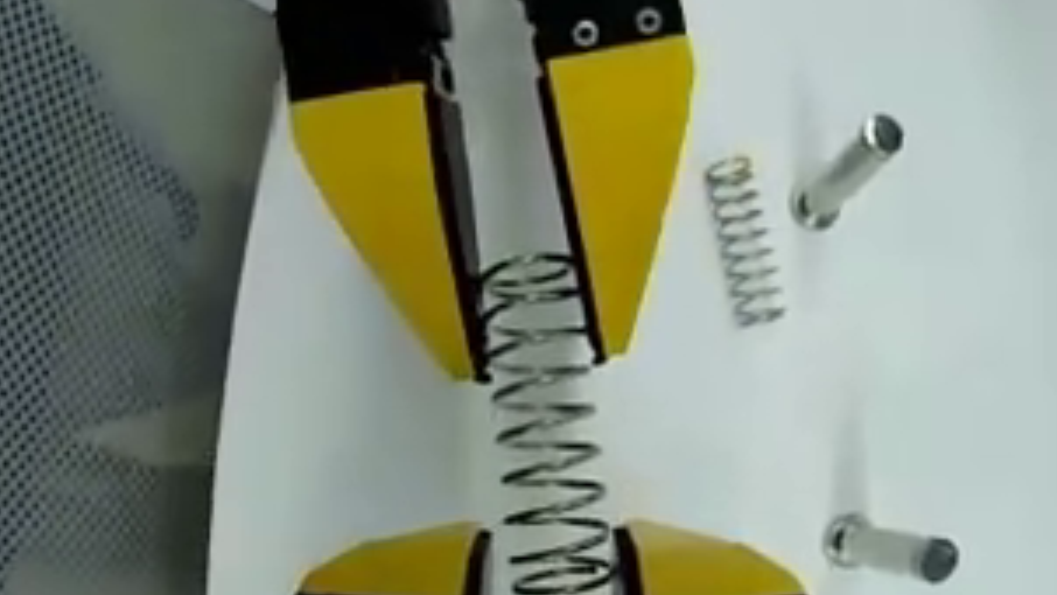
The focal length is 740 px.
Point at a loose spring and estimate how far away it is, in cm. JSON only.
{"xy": [736, 239], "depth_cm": 22.7}
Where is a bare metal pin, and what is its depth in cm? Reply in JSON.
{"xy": [887, 554], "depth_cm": 15.8}
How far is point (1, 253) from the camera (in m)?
0.190
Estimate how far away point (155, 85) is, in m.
0.256
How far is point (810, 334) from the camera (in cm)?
21.6
